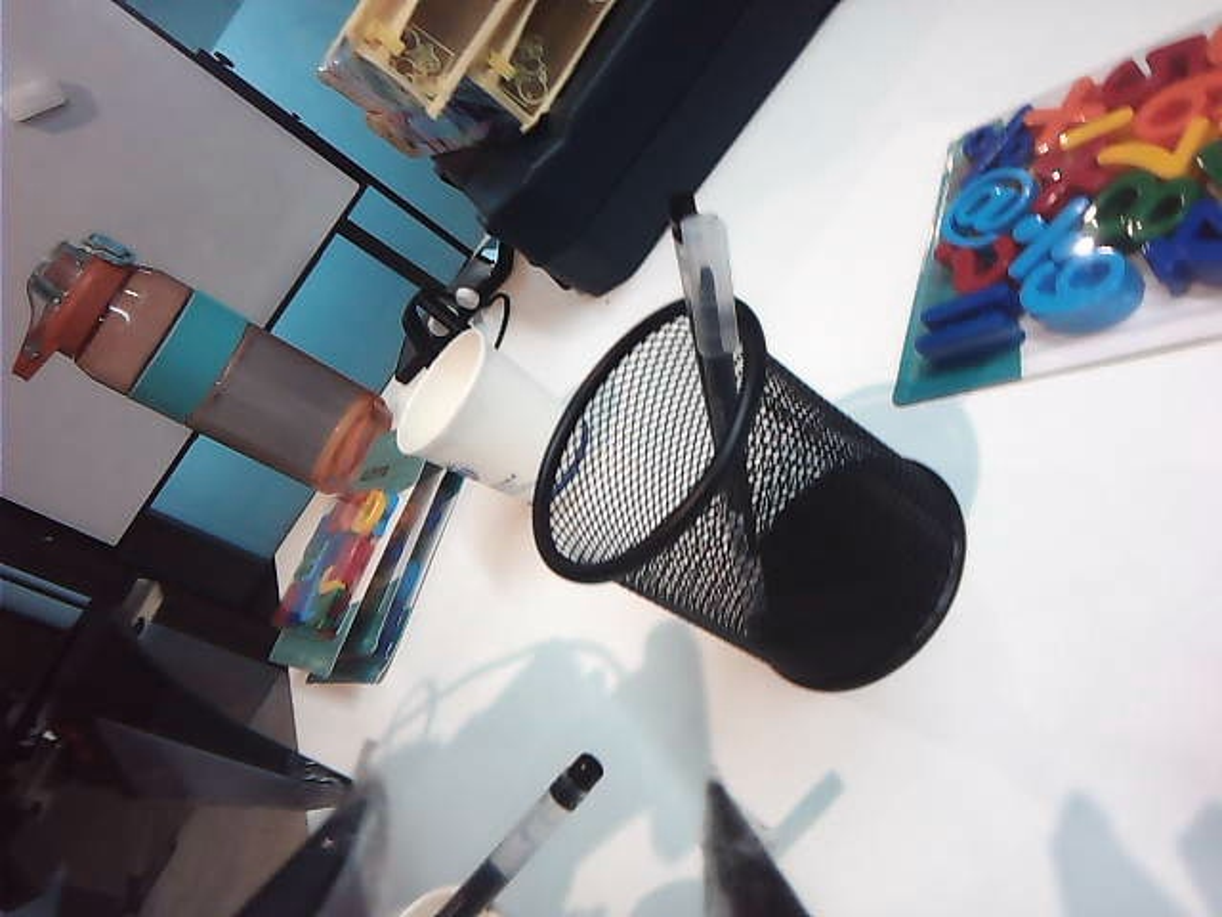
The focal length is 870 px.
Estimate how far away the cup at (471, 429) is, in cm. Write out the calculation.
Actual span ≈ 6.0 cm
Edge pixels: (455, 470), (501, 355)
Span in the image = √((501 − 455)² + (470 − 355)²) = 124 px
Depth = focal length × actual span / span in the image = 870 × 6.0 / 124 = 42.1 cm
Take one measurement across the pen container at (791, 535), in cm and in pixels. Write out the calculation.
Actual span ≈ 12.7 cm
Edge pixels: (572, 403), (958, 579)
Span in the image = √((958 − 572)² + (579 − 403)²) = 424 px
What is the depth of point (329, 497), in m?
0.803
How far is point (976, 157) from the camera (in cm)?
32.6
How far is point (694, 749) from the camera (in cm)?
30.2
